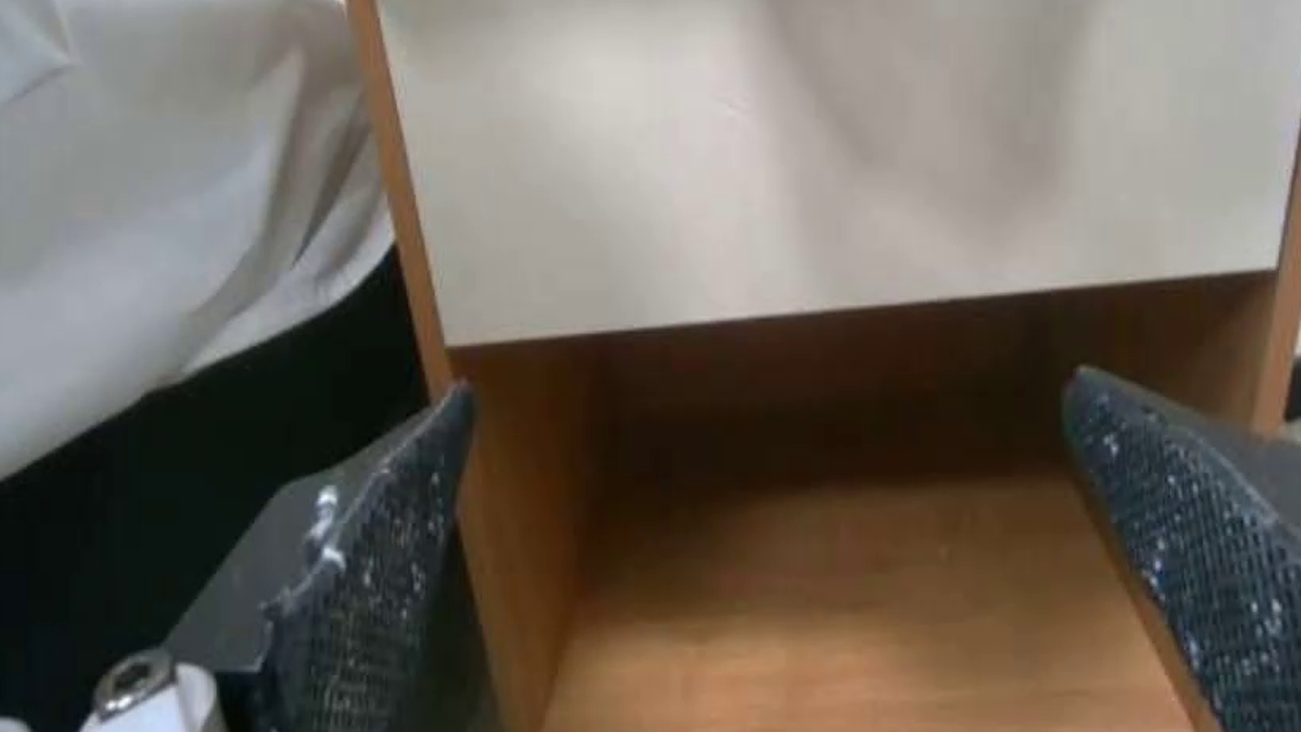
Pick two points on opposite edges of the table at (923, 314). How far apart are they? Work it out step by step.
Real span ≈ 39.4 cm
Opposite edges: (420, 327), (1299, 305)
Apparent span = sqrt((1299 - 420)^2 + (327 - 305)^2) = 879 px
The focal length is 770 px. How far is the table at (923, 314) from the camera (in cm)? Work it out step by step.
Depth = focal length * real span / apparent span = 770 * 39.4 / 879 = 34.5 cm
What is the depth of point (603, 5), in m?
0.306
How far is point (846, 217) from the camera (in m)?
0.331
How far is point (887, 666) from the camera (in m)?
0.499
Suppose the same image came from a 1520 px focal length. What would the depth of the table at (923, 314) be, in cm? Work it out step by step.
Depth = focal length * real span / apparent span = 1520 * 39.4 / 879 = 68.1 cm
